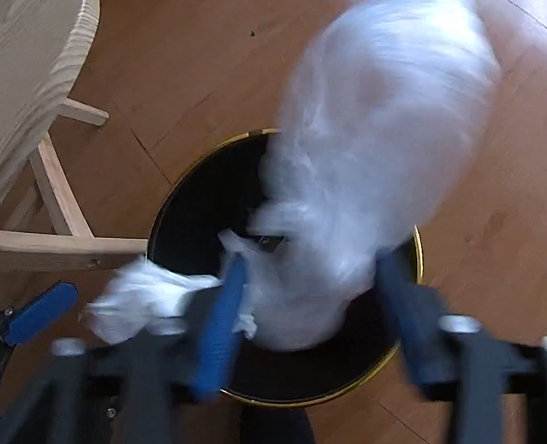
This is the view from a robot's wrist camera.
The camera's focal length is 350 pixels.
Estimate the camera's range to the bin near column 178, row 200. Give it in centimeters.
33.3

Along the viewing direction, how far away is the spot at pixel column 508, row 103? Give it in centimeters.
50.8

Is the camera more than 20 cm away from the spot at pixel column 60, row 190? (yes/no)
Yes.

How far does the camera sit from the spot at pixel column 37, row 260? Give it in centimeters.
31.5

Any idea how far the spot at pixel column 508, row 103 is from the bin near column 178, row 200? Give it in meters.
0.585

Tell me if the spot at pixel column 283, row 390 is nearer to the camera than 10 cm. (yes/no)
No.

